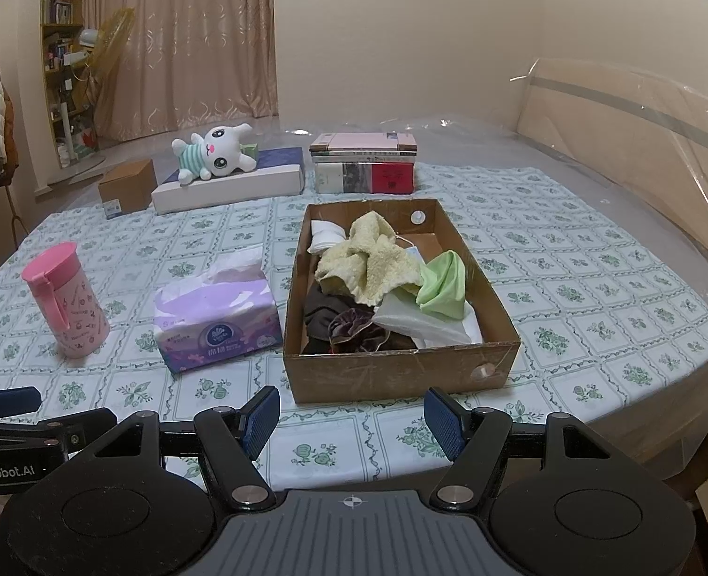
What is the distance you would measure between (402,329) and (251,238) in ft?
1.234

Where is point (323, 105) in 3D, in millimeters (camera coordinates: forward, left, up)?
(1440, 138, 829)

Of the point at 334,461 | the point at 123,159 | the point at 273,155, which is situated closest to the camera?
the point at 334,461

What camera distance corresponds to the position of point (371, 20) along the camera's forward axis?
4.050 feet

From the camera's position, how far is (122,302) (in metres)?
0.462

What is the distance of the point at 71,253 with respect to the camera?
331mm

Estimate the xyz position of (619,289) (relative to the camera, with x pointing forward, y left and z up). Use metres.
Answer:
(0.482, -0.460, 0.005)

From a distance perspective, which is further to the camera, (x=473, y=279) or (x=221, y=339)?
(x=473, y=279)

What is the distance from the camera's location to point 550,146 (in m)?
1.356

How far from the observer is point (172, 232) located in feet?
2.112

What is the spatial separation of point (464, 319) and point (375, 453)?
0.175 m

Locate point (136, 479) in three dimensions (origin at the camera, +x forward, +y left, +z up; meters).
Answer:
(0.053, 0.044, -0.038)

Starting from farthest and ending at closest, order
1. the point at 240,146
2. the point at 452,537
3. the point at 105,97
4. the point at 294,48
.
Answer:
1. the point at 105,97
2. the point at 294,48
3. the point at 240,146
4. the point at 452,537

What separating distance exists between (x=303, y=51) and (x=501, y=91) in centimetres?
98.3

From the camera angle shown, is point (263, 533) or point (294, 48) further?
point (294, 48)

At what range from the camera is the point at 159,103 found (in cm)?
185.5

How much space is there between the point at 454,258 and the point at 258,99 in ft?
6.873

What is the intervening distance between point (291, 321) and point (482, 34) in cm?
173.4

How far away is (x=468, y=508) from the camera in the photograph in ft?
0.167

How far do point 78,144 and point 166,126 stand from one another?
0.644 metres

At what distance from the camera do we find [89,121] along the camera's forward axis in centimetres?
170.0

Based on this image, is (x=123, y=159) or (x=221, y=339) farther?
(x=123, y=159)

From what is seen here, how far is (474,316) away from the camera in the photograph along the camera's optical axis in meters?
0.377
